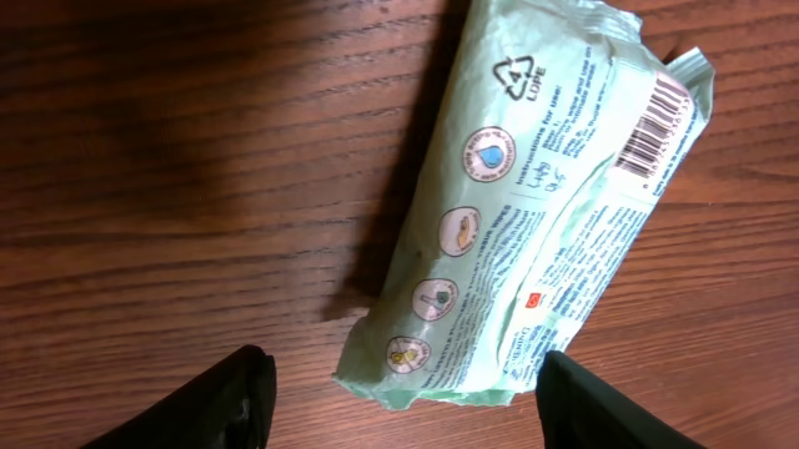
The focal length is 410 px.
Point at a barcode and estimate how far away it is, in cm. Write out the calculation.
Position in the image: (639, 157)
Edges: (633, 172), (676, 82)
Apparent size = √((676 − 633)² + (172 − 82)²) = 100 px
Physical size ≈ 2.3 cm
Distance from the camera = focal length × physical size / apparent size = 410 × 2.3 / 100 = 9.4 cm
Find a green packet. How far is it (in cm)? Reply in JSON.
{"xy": [572, 119], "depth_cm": 9.1}
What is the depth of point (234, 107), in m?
0.097
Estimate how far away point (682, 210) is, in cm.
15.4
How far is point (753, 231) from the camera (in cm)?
17.1
